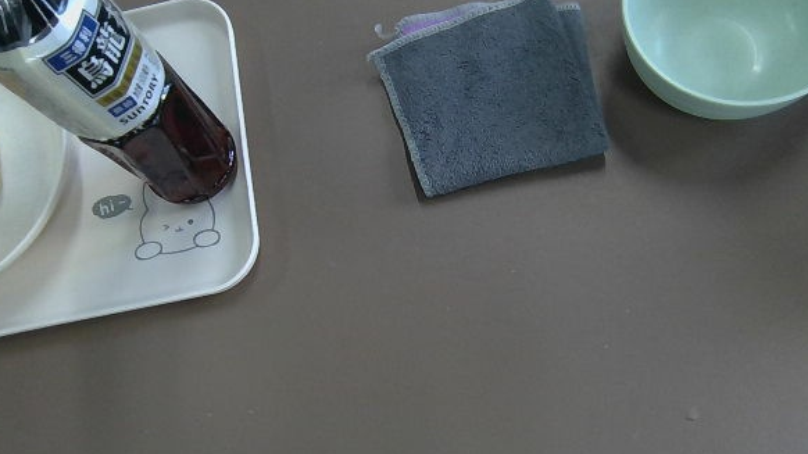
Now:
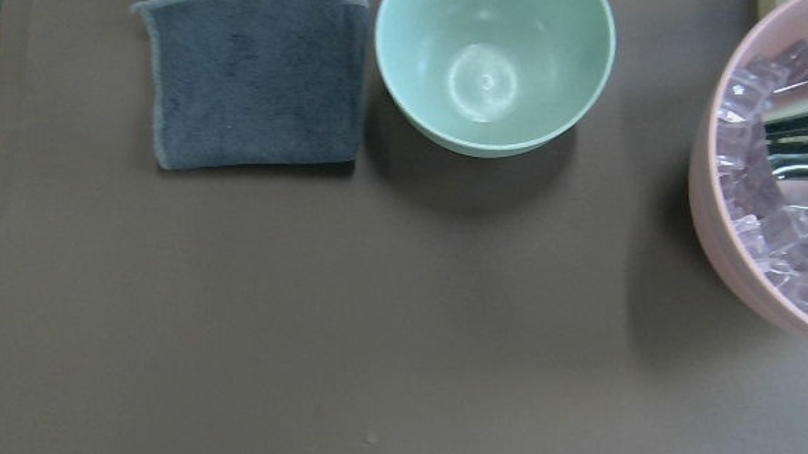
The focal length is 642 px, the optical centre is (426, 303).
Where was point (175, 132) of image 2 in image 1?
[433, 160]
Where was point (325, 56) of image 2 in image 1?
[555, 61]
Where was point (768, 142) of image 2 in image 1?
out of view
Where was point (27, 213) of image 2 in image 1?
[308, 263]
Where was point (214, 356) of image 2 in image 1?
[516, 363]
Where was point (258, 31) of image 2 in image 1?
[485, 53]
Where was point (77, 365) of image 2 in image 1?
[387, 396]
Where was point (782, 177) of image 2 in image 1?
out of view
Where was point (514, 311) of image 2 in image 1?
[804, 264]
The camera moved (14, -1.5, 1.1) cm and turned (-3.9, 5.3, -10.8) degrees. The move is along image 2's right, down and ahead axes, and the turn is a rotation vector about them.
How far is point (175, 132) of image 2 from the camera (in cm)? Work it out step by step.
Match in image 1: (433, 160)
Lens distortion: small
With the camera's turn undone = (433, 160) rotated by (3.9, -5.3, 10.8) degrees = (405, 112)
Shift in x = 405 − 175 = 230 px
Pixels from centre = 405 − 426 = -21 px
Depth = (focal length × move right − pixels from centre × move ahead) ÷ shift = (642 × 14 − (-21) × 1.1) ÷ 230 = (8988 − (-23.1)) ÷ 230 = 9011.1 ÷ 230 = 39.2 cm
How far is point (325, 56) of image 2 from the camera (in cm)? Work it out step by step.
Match in image 1: (555, 61)
Lens distortion: small
With the camera's turn undone = (555, 61) rotated by (3.9, -5.3, 10.8) degrees = (544, 38)
Shift in x = 544 − 325 = 219 px
Pixels from centre = 544 − 426 = 118 px
Depth = (focal length × move right − pixels from centre × move ahead) ÷ shift = (642 × 14 − 118 × 1.1) ÷ 219 = (8988 − 129.8) ÷ 219 = 8858.2 ÷ 219 = 40.4 cm
